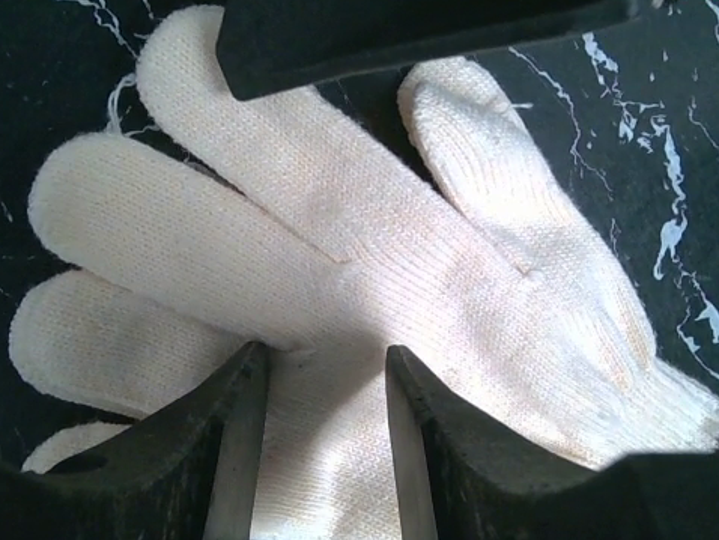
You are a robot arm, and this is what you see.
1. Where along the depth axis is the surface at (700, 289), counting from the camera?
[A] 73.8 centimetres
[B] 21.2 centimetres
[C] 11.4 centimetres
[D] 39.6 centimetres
B
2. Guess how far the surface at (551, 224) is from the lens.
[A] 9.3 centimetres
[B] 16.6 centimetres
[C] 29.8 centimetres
B
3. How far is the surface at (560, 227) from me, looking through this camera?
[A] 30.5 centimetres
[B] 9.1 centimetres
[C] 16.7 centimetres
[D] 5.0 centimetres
C
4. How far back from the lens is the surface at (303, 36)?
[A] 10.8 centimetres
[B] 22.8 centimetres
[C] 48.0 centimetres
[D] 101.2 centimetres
A
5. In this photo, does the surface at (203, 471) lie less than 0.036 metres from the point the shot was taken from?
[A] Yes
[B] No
B
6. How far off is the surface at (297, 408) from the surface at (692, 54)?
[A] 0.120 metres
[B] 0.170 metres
B
